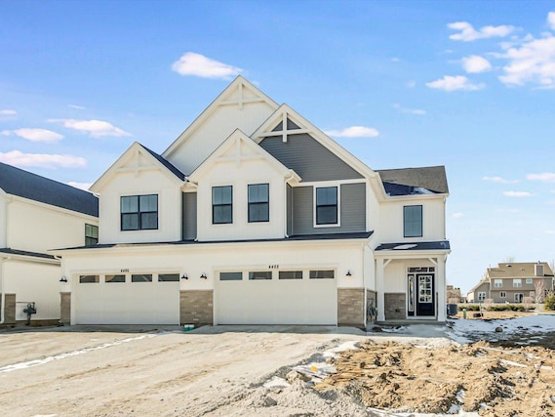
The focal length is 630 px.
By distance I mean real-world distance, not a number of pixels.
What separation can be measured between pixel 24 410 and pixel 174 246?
14.3m

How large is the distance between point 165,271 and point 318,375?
13.2 m

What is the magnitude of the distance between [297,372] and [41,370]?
617cm

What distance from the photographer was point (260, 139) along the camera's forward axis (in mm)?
25650

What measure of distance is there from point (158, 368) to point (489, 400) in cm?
697

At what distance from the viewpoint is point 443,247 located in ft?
83.4

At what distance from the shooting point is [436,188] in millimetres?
28075

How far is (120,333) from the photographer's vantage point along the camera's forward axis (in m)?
22.1

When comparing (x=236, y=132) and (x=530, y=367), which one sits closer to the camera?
(x=530, y=367)

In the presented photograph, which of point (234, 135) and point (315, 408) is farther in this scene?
point (234, 135)

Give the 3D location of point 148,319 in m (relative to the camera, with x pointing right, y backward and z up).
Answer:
(-5.05, -24.65, -4.36)

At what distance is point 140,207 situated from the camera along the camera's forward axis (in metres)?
26.3

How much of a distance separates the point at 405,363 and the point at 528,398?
3716 millimetres

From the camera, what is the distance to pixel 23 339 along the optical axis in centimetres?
2080

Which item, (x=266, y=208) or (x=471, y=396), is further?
(x=266, y=208)

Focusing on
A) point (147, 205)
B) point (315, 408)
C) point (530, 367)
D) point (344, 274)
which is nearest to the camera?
point (315, 408)

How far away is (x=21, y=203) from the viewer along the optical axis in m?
28.4

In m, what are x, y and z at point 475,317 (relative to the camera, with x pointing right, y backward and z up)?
(11.16, -35.22, -6.16)

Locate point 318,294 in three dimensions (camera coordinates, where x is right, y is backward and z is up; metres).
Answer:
(1.48, -22.64, -3.10)

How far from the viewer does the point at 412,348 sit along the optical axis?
1710cm

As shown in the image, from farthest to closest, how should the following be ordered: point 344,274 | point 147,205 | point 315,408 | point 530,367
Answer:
point 147,205, point 344,274, point 530,367, point 315,408

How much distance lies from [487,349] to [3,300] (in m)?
19.4

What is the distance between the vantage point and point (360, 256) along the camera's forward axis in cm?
2200
